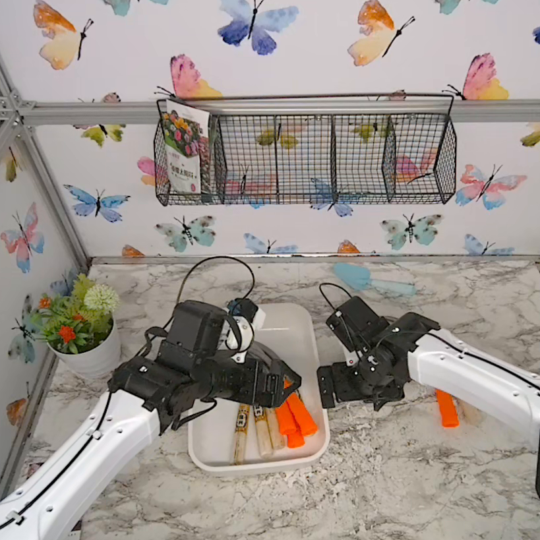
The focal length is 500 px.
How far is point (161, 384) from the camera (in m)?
0.552
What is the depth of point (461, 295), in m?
1.162
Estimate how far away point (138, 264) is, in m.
1.253
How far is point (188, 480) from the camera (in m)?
0.889
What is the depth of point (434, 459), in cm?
91.3
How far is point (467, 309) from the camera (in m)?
1.140
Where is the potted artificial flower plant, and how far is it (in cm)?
(80, 330), 91.6 cm
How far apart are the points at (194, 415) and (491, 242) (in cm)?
90.2
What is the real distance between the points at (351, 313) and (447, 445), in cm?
39.6
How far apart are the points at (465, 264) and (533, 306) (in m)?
0.183
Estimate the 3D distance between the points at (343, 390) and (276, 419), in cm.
20.2
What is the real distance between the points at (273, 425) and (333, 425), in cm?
11.7
